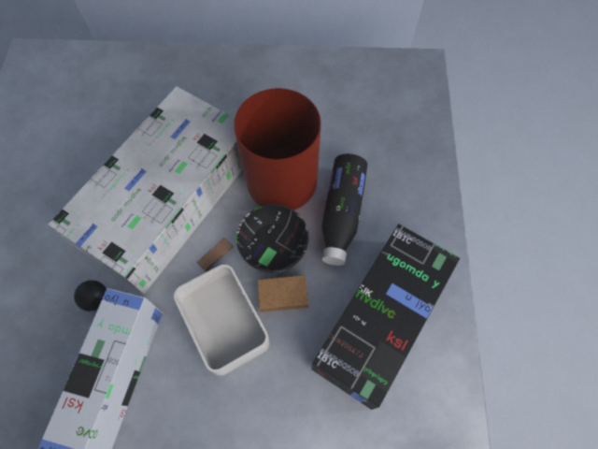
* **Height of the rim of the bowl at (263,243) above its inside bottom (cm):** 2.8 centimeters
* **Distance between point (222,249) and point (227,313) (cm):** 8.9 centimeters
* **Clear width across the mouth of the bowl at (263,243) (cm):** 9.1 centimeters
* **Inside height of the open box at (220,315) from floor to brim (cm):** 3.5 centimeters
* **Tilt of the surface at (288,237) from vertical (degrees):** 89°
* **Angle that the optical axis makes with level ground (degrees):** 66°
